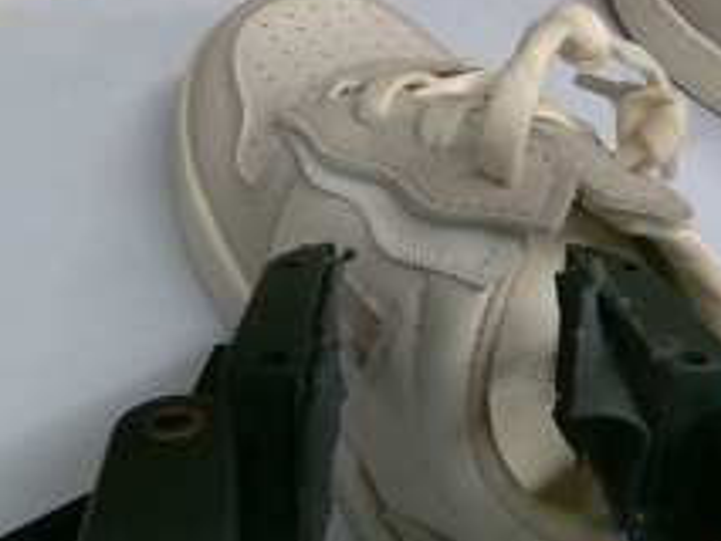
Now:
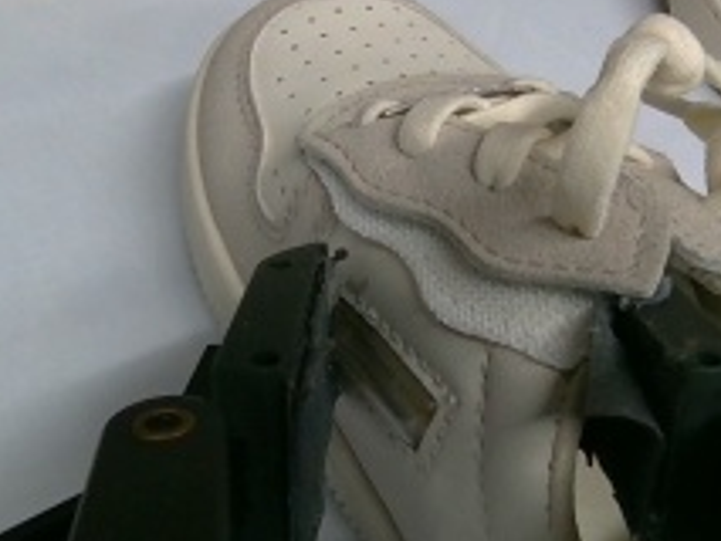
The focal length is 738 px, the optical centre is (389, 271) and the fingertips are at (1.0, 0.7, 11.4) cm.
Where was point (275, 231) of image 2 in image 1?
[253, 192]
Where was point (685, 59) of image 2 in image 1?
[591, 37]
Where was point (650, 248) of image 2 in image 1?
[558, 193]
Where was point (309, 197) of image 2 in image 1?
[282, 161]
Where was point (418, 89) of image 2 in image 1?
[378, 71]
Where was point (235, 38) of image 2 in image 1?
[221, 34]
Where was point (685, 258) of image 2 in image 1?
[593, 198]
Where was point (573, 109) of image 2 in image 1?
[496, 80]
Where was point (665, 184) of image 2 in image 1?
[582, 143]
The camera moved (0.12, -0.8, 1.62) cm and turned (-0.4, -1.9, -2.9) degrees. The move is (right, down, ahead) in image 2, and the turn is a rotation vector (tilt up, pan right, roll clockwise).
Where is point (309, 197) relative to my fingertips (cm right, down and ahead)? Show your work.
In image 1: (282, 161)
Lens distortion: small
With the camera's turn undone = (282, 161) rotated by (0.4, 1.9, 2.9) degrees = (313, 152)
Shift in y = 152 - 197 = -45 px
Pixels from centre = 152 - 271 = -119 px
Depth = (focal length * move down - pixels from centre * move ahead) / shift = (738 * (-0.8) - (-119) * 1.62) / (-45) = (-590.4 - (-192.78)) / (-45) = -397.62 / (-45) = 8.8 cm
Right of the camera = (x - centre x) * depth / focal length = (309 - 389) * 8.8 / 738 = -1.0 cm
Down from the camera = (y - centre y) * depth / focal length = (197 - 271) * 8.8 / 738 = -0.9 cm
From the fingertips = (right, down, depth) - fingertips = (-1.0, -0.9, 8.8) - (1.0, 0.7, 11.4) = (-2.0, -1.6, -2.6) cm
Is that point where the fingertips would close? no
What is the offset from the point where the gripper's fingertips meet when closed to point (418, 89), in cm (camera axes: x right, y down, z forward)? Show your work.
In image 1: (378, 71)
Lens distortion: small
With the camera's turn undone = (378, 71) rotated by (0.4, 1.9, 2.9) degrees = (413, 66)
Shift in y = 66 - 89 = -23 px
Pixels from centre = 66 - 271 = -205 px
Depth = (focal length * move down - pixels from centre * move ahead) / shift = (738 * (-0.8) - (-205) * 1.62) / (-23) = (-590.4 - (-332.1)) / (-23) = -258.3 / (-23) = 11.2 cm
Right of the camera = (x - centre x) * depth / focal length = (418 - 389) * 11.2 / 738 = 0.4 cm
Down from the camera = (y - centre y) * depth / focal length = (89 - 271) * 11.2 / 738 = -2.8 cm
From the fingertips = (right, down, depth) - fingertips = (0.4, -2.8, 11.2) - (1.0, 0.7, 11.4) = (-0.6, -3.5, -0.2) cm
Is that point where the fingertips would close? no
